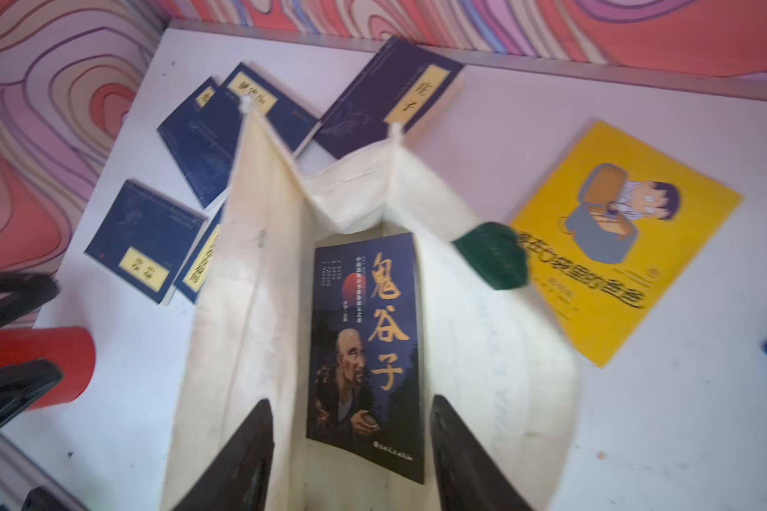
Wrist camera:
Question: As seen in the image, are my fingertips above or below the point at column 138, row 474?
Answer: The fingertips appear above the point at column 138, row 474 in the image.

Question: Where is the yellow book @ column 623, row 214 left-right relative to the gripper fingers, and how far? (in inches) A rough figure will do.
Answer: I'd say 11 in to the right.

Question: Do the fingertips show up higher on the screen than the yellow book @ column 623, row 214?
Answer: No.

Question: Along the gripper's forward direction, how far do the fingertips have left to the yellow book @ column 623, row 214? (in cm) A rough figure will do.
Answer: Something like 24 cm.

